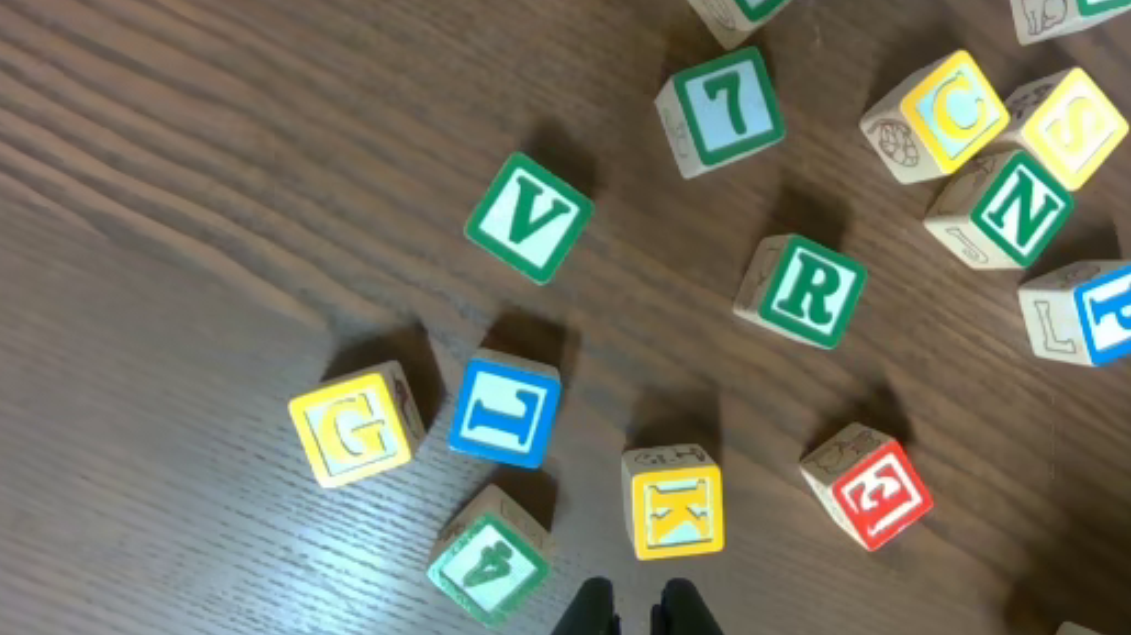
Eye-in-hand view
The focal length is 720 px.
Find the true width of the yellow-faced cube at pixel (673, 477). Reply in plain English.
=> To grasp the yellow-faced cube at pixel (673, 477), the gripper must open about 32 mm.
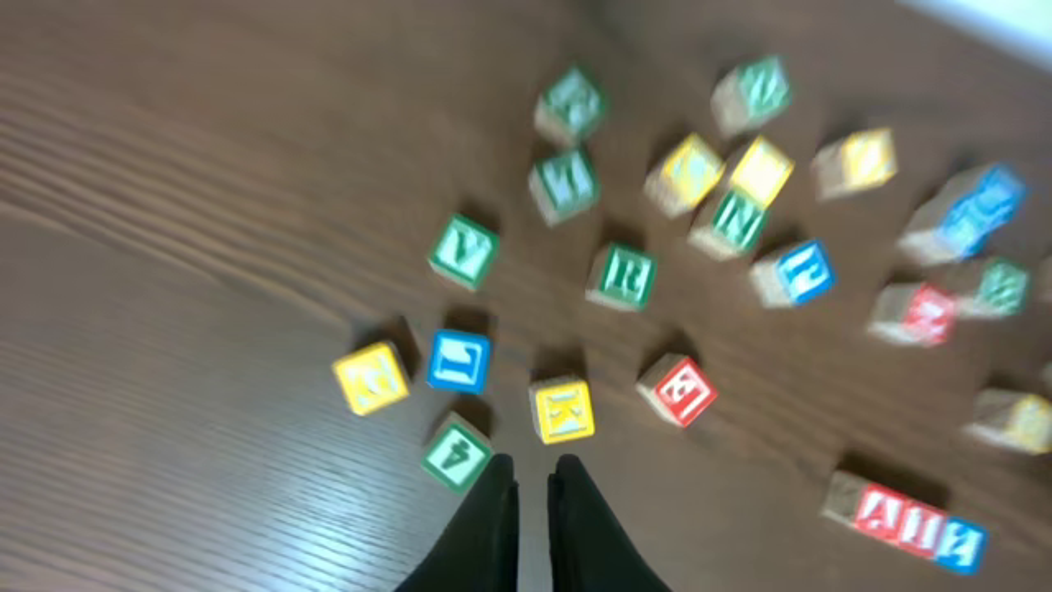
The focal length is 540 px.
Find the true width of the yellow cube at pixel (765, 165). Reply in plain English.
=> To grasp the yellow cube at pixel (765, 165), the gripper must open about 32 mm.
